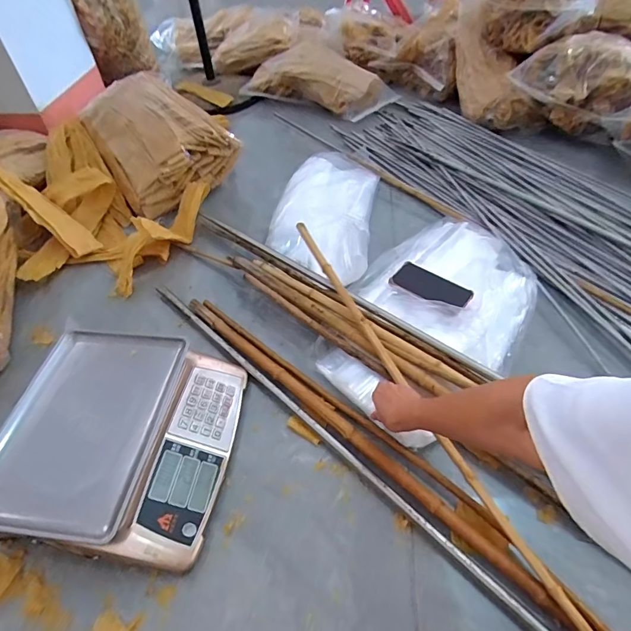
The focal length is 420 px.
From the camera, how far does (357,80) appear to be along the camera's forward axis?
1.511 metres

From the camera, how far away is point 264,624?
55.2 cm

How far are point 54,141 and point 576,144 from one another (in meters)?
1.511

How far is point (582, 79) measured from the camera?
1181mm

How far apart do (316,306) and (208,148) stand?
59.6cm

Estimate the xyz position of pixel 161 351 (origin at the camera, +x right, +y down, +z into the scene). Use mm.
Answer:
(-262, 61, 709)

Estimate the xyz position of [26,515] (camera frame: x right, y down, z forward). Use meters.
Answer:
(-0.392, 0.271, 0.564)

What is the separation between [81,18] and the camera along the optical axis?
1.386 metres

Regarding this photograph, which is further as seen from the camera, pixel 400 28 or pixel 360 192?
pixel 400 28

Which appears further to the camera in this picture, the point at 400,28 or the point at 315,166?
the point at 400,28

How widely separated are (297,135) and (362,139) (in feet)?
0.750

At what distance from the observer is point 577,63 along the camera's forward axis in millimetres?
1178

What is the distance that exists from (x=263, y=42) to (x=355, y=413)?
158.0 centimetres

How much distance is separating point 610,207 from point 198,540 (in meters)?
1.205

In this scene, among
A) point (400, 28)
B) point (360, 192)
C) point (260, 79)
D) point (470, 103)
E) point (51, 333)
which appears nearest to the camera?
point (51, 333)

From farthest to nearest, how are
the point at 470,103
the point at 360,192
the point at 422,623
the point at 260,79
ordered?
the point at 260,79 → the point at 470,103 → the point at 360,192 → the point at 422,623

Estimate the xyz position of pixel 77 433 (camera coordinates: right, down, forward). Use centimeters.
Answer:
(-36.2, 18.0, 63.3)

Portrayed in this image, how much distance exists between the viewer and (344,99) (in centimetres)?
148.7

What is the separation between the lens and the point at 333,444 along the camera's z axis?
691 millimetres

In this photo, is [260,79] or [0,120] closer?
[0,120]

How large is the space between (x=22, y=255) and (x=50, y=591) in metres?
0.777

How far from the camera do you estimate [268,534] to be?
0.618 m

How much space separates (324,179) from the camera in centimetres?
116.8
